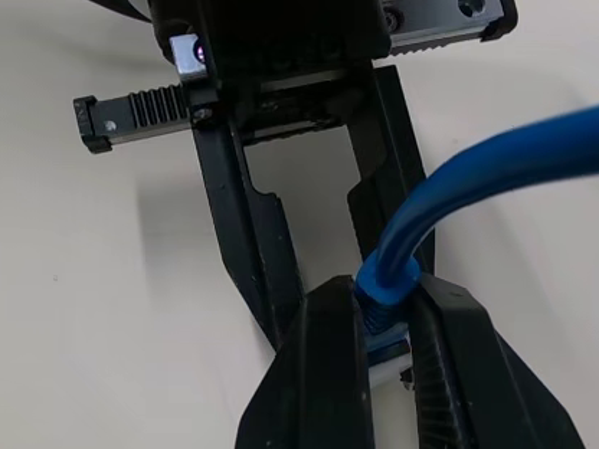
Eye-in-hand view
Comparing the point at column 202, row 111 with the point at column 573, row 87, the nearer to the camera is the point at column 202, row 111.
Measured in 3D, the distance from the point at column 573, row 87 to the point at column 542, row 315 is 97 millimetres.
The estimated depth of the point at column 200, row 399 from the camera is 149 millimetres.
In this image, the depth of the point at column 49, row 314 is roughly 163 millimetres.
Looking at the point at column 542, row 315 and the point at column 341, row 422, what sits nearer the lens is the point at column 341, row 422.
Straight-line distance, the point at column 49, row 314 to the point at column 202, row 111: 81 millimetres.
